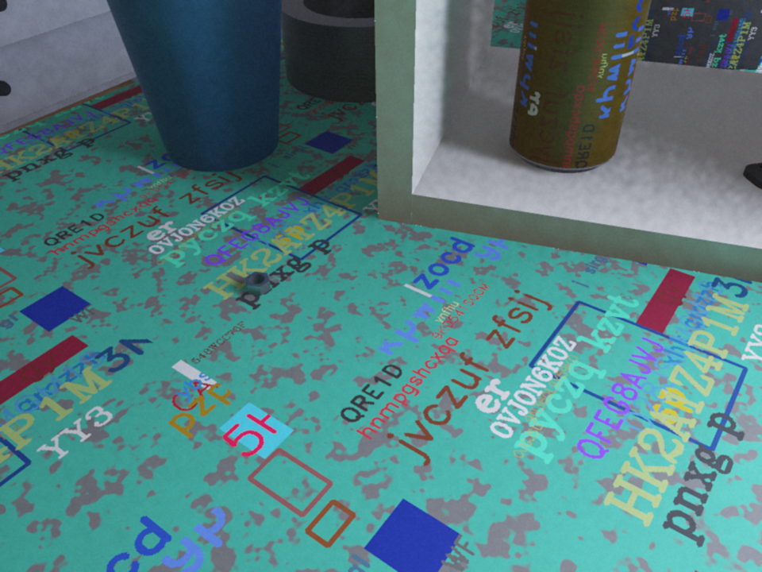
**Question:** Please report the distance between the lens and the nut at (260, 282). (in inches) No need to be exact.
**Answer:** 11 in.

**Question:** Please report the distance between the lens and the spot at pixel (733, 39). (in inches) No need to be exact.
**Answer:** 18 in.

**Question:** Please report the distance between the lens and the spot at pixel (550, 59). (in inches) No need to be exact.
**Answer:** 12 in.

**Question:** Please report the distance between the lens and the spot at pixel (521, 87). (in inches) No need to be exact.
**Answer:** 12 in.

